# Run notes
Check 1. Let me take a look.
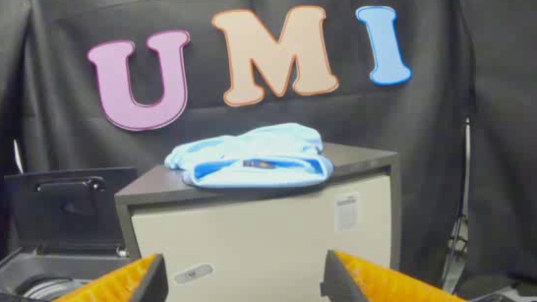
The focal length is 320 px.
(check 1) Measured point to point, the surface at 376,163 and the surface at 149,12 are 75.6 cm apart.
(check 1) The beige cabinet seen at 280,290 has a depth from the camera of 38.9 cm.
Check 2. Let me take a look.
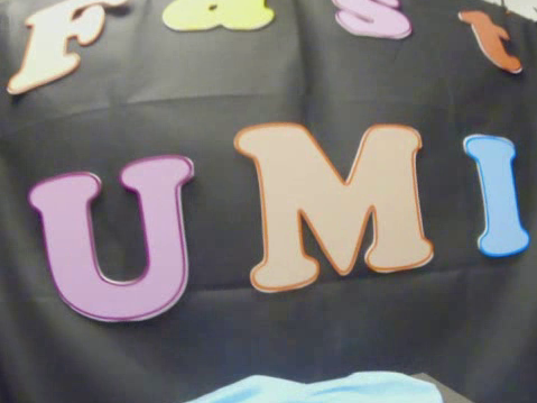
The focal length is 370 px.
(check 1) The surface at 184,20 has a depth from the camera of 79.5 cm.
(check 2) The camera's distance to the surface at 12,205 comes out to 57.7 cm.
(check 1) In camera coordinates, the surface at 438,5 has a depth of 93.5 cm.
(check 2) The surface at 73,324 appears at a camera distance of 54.8 cm.
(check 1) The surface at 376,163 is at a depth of 40.3 cm.
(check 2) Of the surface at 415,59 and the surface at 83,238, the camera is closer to the surface at 83,238.
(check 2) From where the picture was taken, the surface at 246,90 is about 62.2 cm away.
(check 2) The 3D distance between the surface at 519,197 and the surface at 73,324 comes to 93.3 cm.
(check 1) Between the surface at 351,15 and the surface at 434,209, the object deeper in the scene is the surface at 434,209.
